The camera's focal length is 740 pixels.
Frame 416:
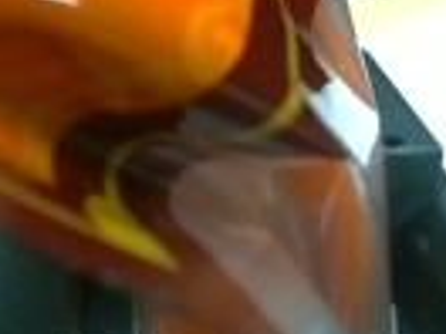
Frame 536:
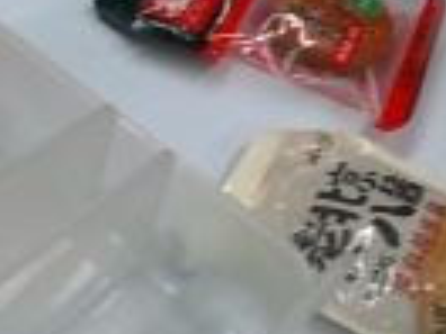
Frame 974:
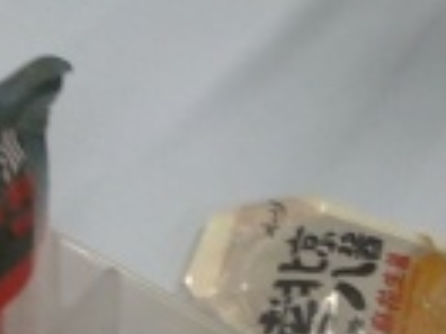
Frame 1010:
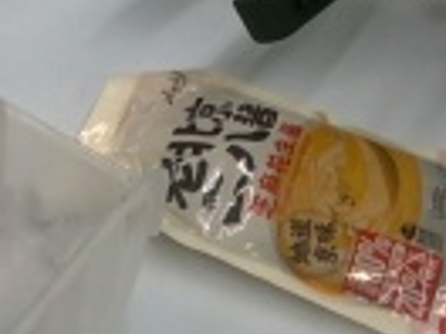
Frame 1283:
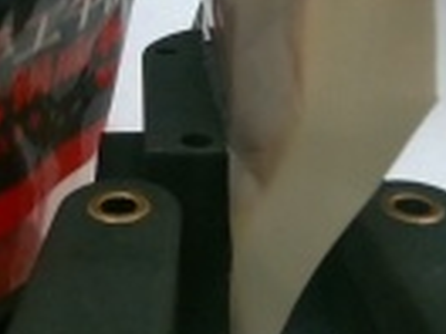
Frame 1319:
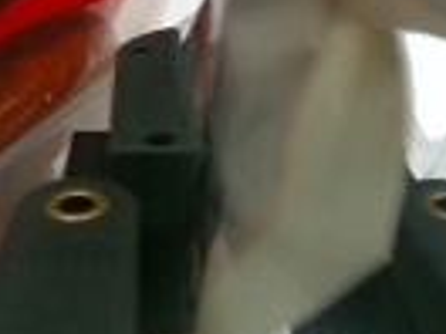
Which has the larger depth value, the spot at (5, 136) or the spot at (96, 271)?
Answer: spot at (5, 136)
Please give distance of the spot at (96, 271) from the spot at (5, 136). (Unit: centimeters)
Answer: 8
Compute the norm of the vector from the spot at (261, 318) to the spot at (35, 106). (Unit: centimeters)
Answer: 8
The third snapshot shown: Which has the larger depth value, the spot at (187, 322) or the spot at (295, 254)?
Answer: spot at (295, 254)
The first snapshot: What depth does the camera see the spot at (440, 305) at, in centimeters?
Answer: 8
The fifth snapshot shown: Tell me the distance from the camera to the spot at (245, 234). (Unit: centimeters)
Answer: 8
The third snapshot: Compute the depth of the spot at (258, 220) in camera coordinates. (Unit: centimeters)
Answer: 30
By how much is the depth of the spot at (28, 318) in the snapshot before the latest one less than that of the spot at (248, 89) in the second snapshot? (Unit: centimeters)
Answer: 27
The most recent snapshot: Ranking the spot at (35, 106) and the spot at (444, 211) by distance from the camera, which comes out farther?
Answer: spot at (35, 106)
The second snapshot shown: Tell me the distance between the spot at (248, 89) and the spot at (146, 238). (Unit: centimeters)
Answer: 11
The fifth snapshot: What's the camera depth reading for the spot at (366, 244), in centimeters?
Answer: 8
